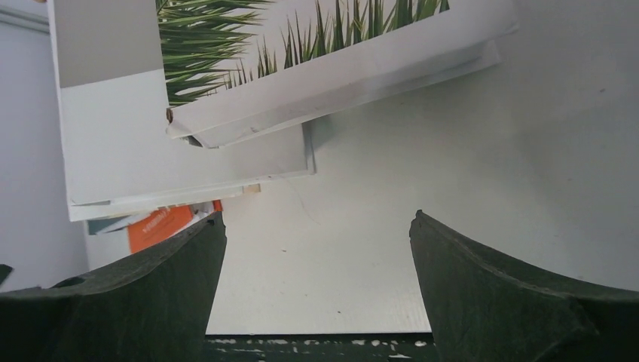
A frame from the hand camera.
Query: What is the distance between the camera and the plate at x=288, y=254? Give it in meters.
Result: No plate in view
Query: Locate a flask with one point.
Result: Flask not found
